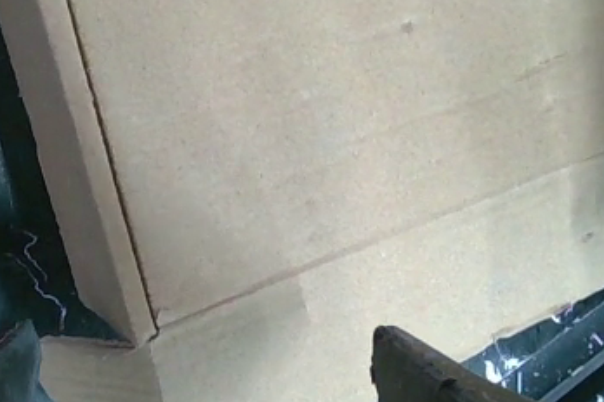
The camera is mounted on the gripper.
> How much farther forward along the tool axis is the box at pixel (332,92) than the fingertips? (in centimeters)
Roughly 5.3 cm.
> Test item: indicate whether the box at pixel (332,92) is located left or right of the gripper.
right
